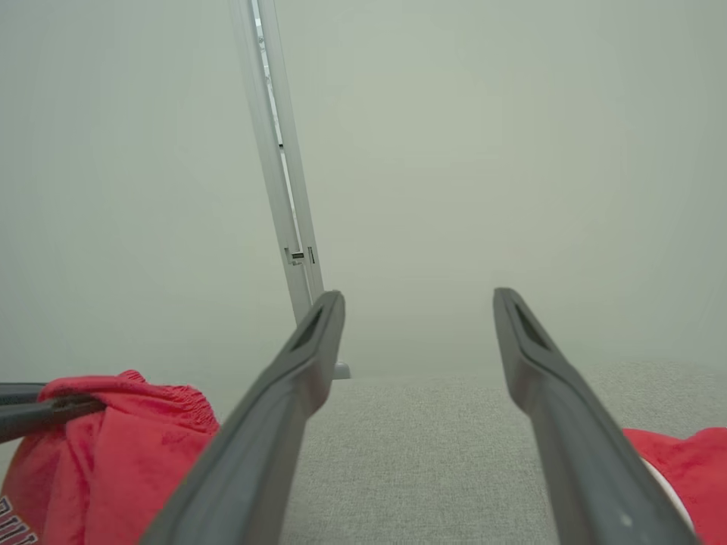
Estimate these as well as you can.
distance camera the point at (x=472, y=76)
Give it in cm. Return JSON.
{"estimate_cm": 63.8}
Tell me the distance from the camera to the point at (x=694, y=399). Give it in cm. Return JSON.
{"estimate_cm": 36.2}
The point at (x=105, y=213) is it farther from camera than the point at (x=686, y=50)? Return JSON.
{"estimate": true}
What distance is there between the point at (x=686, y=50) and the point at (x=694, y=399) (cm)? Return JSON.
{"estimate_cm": 59.0}
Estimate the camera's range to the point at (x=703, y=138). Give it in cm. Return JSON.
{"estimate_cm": 58.8}
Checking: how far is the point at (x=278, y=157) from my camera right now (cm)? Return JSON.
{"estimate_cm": 74.5}
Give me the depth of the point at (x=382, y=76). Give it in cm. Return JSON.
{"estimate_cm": 66.6}
